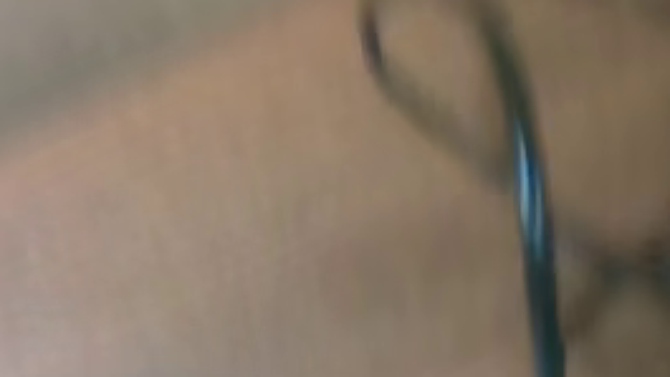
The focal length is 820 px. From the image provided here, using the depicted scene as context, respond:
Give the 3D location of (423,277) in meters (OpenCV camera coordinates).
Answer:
(0.020, 0.020, 0.184)

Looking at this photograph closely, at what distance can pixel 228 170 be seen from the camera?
20.7 cm

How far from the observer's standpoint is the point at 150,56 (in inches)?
8.89

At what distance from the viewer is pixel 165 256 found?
0.665ft

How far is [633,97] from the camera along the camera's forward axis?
0.186m

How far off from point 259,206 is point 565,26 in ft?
0.284

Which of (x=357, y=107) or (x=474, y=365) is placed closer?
(x=474, y=365)

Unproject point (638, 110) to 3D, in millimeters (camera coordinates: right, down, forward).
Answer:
(72, -19, 185)

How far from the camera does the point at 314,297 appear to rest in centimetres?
18.9

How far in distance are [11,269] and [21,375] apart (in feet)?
0.085

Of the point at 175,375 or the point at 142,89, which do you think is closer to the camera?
the point at 175,375

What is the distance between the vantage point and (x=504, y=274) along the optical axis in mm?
179

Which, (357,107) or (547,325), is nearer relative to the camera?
(547,325)

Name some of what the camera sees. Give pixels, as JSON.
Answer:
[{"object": "loose cable", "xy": [532, 244]}]

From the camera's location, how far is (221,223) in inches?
7.96

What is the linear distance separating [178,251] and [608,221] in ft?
0.327

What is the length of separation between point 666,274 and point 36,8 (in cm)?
15.8

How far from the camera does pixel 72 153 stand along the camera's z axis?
0.220 m
